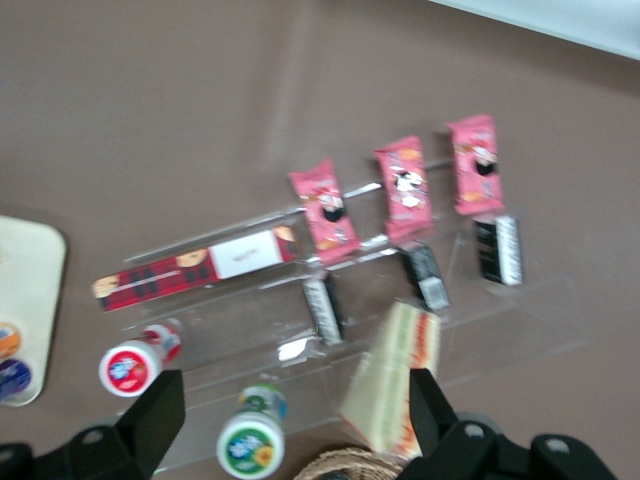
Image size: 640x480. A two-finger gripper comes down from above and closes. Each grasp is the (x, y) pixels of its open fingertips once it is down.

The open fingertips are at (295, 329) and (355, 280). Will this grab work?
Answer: Yes

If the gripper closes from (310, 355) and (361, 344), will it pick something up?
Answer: No

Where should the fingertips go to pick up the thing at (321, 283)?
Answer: [[303, 311], [347, 299]]

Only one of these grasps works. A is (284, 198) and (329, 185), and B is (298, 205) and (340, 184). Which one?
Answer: B

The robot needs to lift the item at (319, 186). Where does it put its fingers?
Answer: [[296, 200], [341, 190]]

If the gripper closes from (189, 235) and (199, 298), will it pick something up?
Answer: Yes

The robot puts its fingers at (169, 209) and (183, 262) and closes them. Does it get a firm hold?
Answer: No

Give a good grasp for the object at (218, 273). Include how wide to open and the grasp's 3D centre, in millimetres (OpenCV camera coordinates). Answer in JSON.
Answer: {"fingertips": [[195, 240], [210, 290]], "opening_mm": 65, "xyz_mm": [-150, 30, 475]}

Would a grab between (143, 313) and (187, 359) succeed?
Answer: No

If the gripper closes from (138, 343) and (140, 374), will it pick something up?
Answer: No

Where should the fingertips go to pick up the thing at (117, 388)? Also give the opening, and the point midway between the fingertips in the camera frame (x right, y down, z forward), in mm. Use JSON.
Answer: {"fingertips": [[118, 333], [159, 381]], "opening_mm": 70, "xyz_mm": [-203, 128, 419]}

